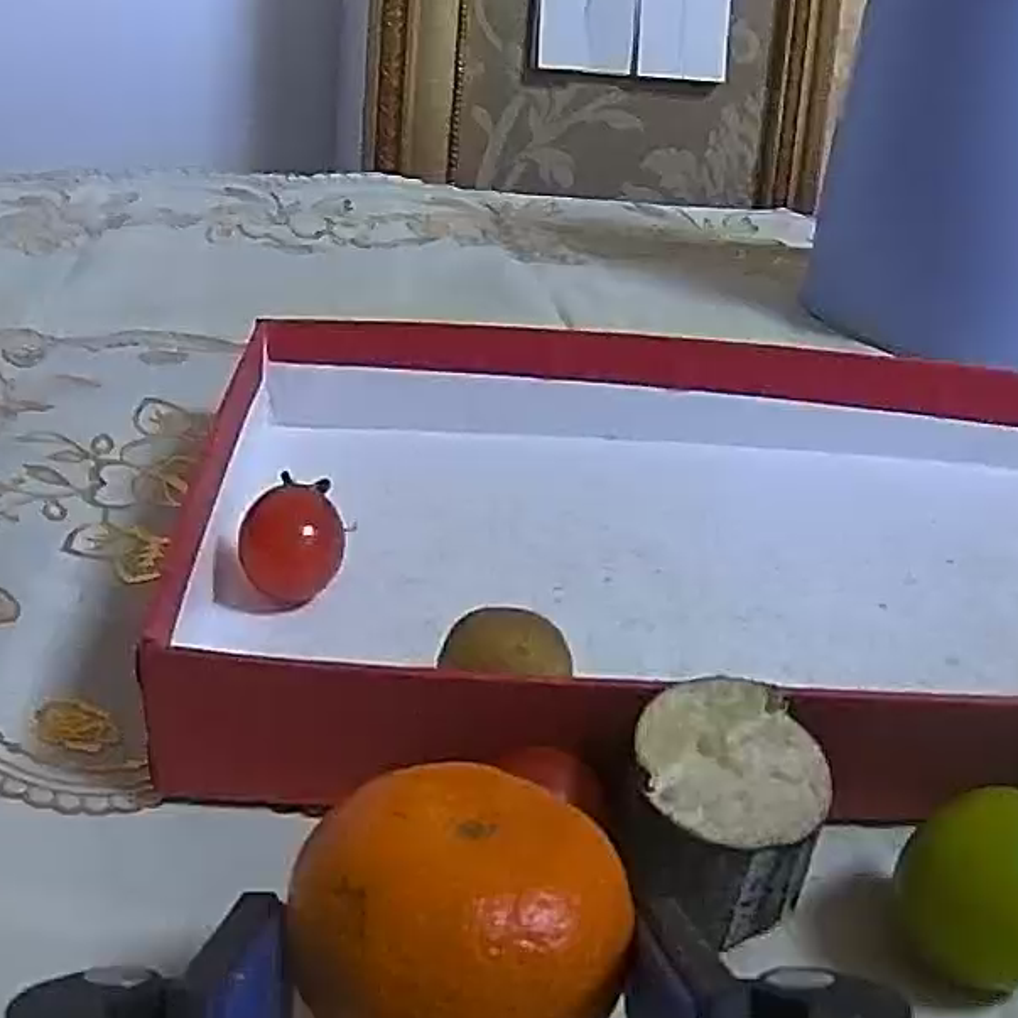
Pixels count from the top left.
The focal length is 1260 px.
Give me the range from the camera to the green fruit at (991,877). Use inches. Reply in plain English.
Looking through the camera, the green fruit at (991,877) is about 7.5 inches away.
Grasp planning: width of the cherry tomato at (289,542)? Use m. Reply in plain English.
The cherry tomato at (289,542) is approximately 0.024 metres in width.
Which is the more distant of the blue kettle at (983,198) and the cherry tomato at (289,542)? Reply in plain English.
Checking the blue kettle at (983,198) against the cherry tomato at (289,542), the farther from the camera turns out to be the blue kettle.
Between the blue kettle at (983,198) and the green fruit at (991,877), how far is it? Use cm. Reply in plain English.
As the crow flies, the green fruit at (991,877) to the blue kettle at (983,198) is 38.1 centimetres.
